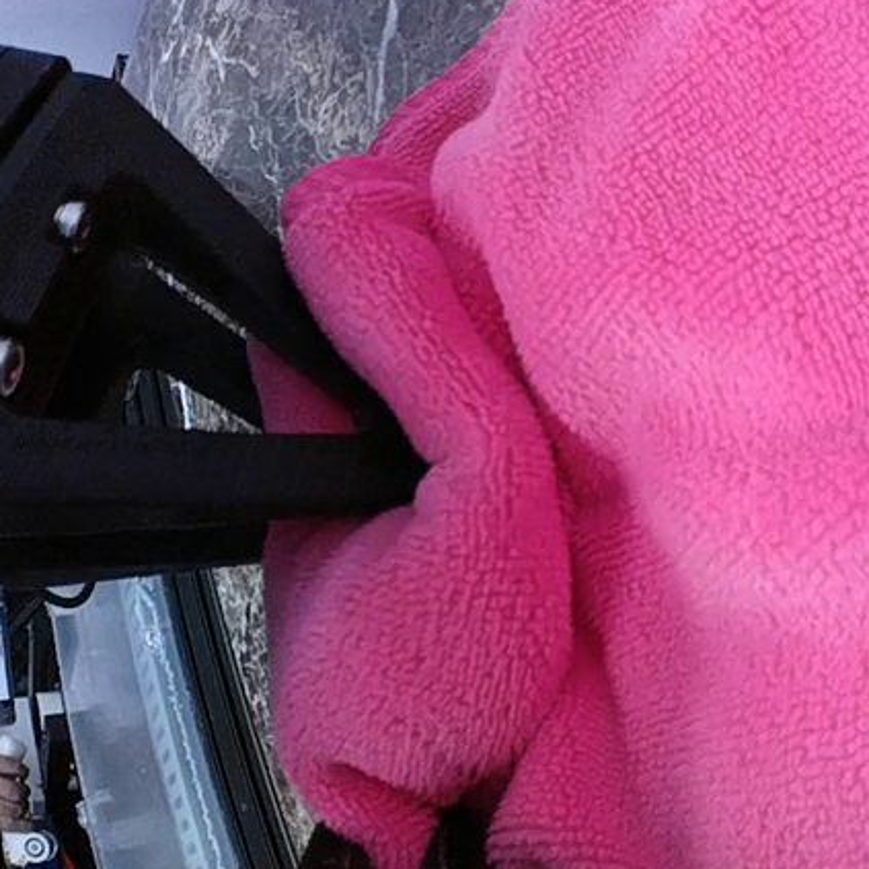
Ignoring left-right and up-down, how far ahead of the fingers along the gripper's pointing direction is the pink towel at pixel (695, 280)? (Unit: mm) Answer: Close to 6 mm.
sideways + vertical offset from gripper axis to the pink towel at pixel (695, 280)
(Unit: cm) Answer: The in-plane displacement from the gripper axis to the pink towel at pixel (695, 280) amounts to 3.1 cm to the right and 7.6 cm up.
